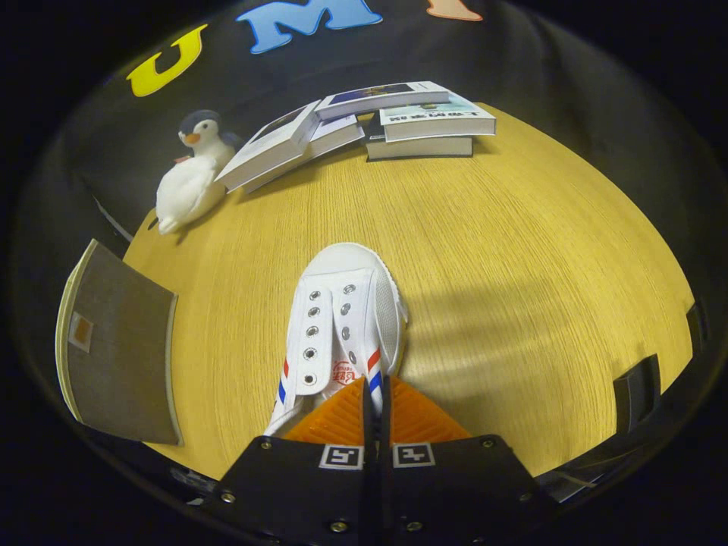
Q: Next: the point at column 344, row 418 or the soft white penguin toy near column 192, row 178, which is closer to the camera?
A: point at column 344, row 418
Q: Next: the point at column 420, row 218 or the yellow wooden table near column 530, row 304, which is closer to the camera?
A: yellow wooden table near column 530, row 304
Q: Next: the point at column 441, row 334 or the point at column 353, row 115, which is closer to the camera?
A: point at column 441, row 334
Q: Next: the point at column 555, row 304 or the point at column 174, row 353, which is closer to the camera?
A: point at column 555, row 304
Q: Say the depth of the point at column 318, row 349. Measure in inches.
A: 6.1
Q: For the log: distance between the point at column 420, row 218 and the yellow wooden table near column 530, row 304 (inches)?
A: 6.1
